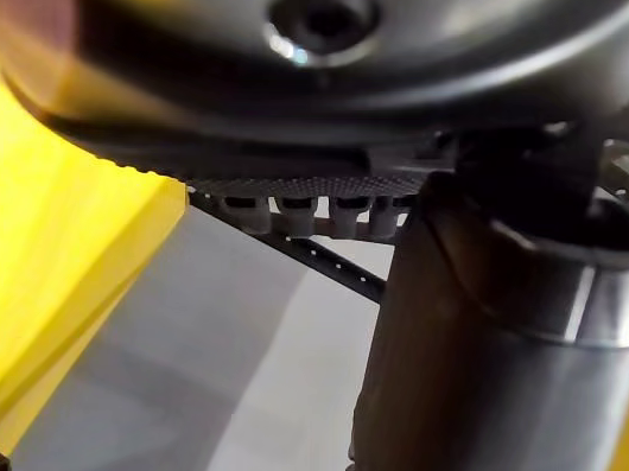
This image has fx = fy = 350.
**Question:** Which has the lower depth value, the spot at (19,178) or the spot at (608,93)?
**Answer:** spot at (608,93)

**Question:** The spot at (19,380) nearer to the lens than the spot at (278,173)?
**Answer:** nope

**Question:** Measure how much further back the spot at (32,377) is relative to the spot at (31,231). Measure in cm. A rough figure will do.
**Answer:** 11

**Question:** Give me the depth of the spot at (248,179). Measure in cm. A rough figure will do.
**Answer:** 7

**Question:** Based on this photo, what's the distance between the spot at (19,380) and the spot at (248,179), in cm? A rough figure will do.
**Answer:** 43

